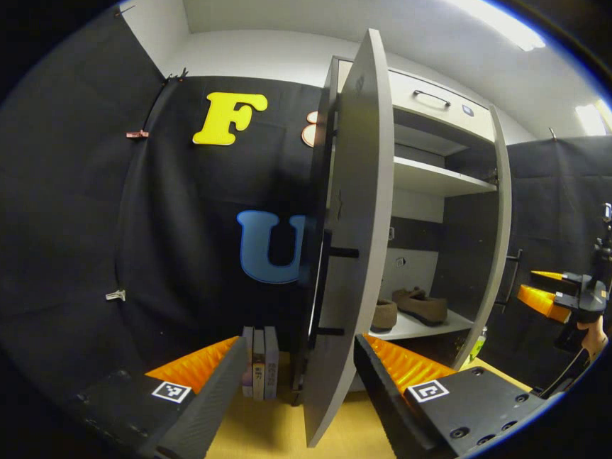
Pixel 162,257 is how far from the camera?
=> Approximately 816mm.
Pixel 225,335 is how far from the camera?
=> Approximately 916mm.
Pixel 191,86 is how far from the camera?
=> Approximately 804mm.
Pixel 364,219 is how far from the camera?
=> Approximately 226mm.
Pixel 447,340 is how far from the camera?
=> Approximately 565mm.
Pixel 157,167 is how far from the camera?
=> Approximately 789mm.
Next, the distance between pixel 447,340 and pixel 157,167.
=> Approximately 1345mm.
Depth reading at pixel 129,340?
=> Approximately 685mm.
